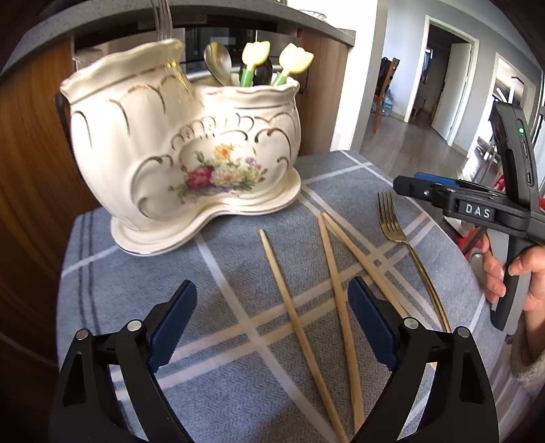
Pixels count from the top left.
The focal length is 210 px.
Input: Can you tell me which is farther away, the spoon at (x=218, y=65) or the gold fork at (x=392, y=228)?
Output: The gold fork.
Input: Which is nearer to the camera, would you say: the blue checked cloth at (x=238, y=374) or pixel (x=343, y=333)?
Output: The blue checked cloth at (x=238, y=374).
Input: Can you tell how far the cream floral ceramic utensil holder at (x=176, y=150) is from the camera?
Output: 10.4 cm.
Input: Tell me if pixel (x=387, y=288) is nearer to the camera than 10 cm.
Output: No.
Input: How much distance separates the camera from pixel (x=281, y=46)?
Output: 41.9 cm.
